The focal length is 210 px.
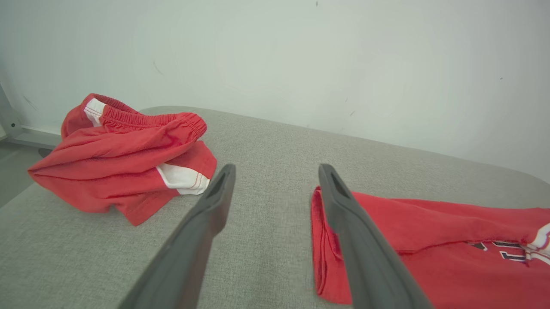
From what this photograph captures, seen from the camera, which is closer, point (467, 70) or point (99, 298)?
point (99, 298)

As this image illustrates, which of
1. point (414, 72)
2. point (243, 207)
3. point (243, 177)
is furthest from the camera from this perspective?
point (414, 72)

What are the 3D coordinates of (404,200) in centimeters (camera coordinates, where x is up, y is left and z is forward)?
(-7.1, -17.7, 27.9)

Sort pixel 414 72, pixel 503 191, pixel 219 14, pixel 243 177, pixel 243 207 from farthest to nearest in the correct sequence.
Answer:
pixel 414 72
pixel 219 14
pixel 503 191
pixel 243 177
pixel 243 207

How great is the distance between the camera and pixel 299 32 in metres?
0.515

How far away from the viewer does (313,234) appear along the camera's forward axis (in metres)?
0.214

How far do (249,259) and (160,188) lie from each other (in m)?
0.110

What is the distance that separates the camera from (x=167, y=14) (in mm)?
503

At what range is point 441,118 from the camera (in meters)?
0.612

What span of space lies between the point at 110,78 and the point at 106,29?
0.129m

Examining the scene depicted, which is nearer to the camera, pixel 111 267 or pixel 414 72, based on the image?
pixel 111 267

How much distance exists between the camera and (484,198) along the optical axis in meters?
0.329

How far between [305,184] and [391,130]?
0.494 meters

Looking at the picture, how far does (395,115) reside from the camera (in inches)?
24.12

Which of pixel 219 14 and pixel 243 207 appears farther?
pixel 219 14

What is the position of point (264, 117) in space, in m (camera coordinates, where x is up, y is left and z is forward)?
(0.092, 0.027, 0.625)

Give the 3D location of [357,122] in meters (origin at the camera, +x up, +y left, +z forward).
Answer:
(0.076, -0.253, 0.629)

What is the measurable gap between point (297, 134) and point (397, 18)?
39.6cm

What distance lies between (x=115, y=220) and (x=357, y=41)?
59.4 centimetres

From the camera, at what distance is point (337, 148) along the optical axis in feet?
1.244

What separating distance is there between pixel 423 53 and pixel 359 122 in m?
0.237

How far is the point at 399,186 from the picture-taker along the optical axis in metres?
0.307

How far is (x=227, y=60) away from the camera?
0.551 m
